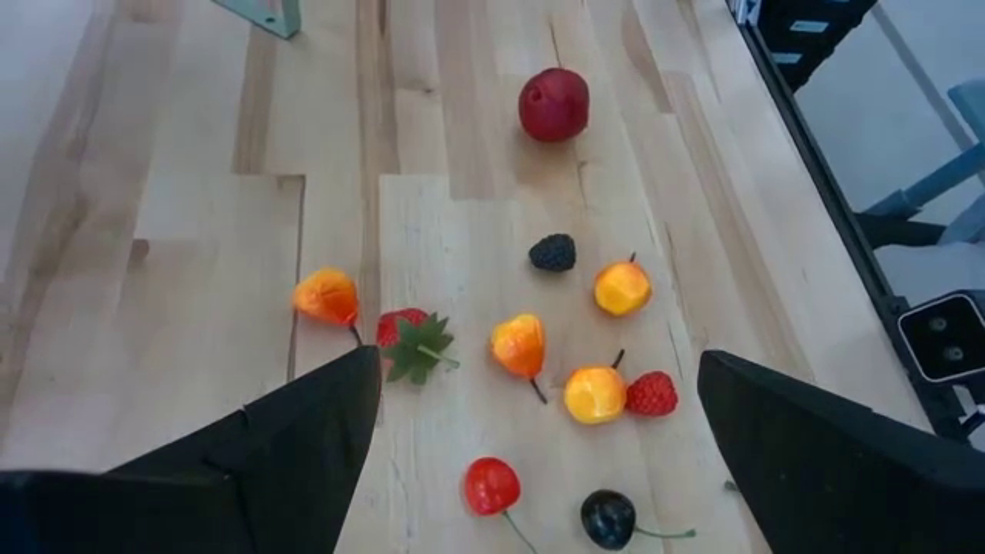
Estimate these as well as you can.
Question: If this shot were printed on clear film and looked at from the back, would the red cherry at (490, 476) appear on the left or right of the strawberry at (651, 394)?
Answer: Right

Question: So that the arms' paths don't cross, which object should the left-hand arm in the image handle, the strawberry at (651, 394) or the red cherry at (490, 476)?
Answer: The red cherry

